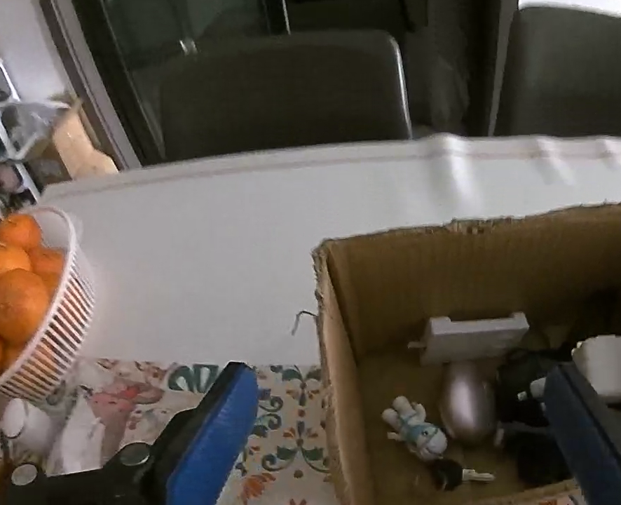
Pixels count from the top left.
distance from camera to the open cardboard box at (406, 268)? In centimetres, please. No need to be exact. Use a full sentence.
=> Relative to the camera, the open cardboard box at (406, 268) sits at a depth of 25 cm.
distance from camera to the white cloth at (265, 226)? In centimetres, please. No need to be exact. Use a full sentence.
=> Relative to the camera, the white cloth at (265, 226) sits at a depth of 47 cm.
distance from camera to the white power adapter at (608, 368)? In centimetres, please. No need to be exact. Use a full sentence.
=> Relative to the camera, the white power adapter at (608, 368) sits at a depth of 23 cm.
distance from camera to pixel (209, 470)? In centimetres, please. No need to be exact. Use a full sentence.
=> Relative to the camera, pixel (209, 470) sits at a depth of 9 cm.
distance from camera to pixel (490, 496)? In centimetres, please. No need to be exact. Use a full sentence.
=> Relative to the camera, pixel (490, 496) sits at a depth of 25 cm.
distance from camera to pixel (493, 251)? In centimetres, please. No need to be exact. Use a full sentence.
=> Relative to the camera, pixel (493, 251) sits at a depth of 24 cm.
